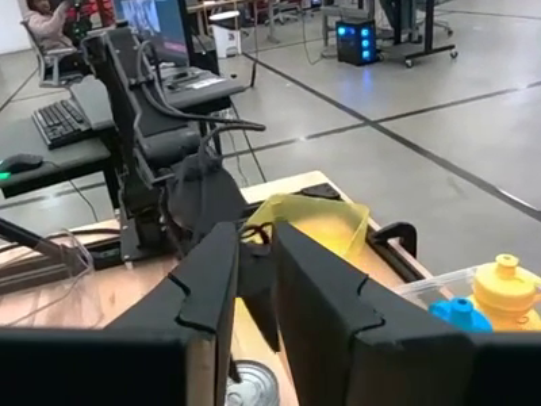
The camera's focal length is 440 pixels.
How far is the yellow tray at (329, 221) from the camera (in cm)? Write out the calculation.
Actual size ≈ 19.6 cm
Edge pixels: (267, 200), (364, 237)
Size in the image = √((364 − 267)² + (237 − 200)²) = 104 px
Distance from the camera = focal length × actual size ÷ size in the image = 440 × 19.6 ÷ 104 = 82.9 cm
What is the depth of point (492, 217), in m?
2.200
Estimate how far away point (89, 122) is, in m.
1.302
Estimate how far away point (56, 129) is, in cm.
136.8
